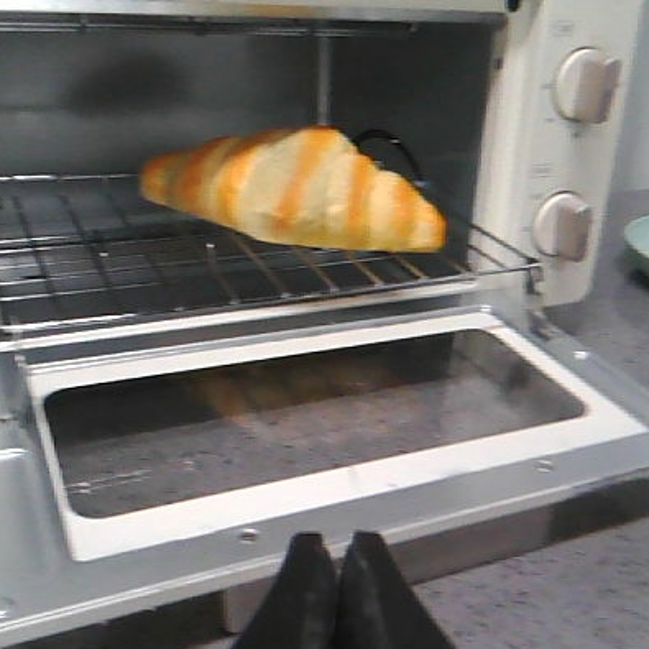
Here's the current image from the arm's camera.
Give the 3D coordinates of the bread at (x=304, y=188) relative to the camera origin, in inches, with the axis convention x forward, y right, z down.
(14.9, -0.6, -3.2)
